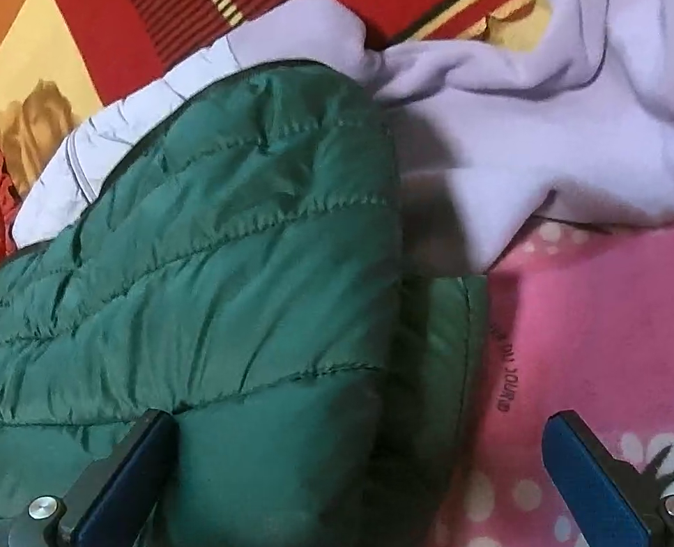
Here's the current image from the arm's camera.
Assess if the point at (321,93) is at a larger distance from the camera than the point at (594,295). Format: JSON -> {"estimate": true}
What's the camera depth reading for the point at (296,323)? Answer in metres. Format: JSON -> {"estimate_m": 0.101}
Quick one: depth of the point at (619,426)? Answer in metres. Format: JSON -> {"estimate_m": 0.100}
